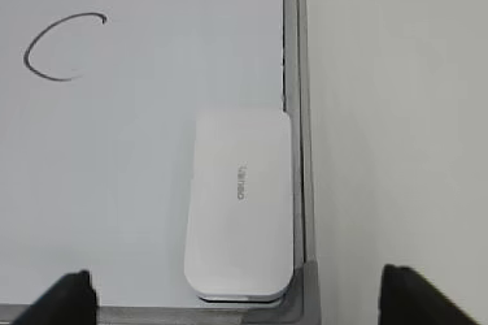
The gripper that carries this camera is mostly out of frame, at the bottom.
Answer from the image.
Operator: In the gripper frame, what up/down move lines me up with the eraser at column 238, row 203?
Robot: 9.8 cm down
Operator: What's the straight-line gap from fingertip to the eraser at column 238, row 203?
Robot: 26.0 cm
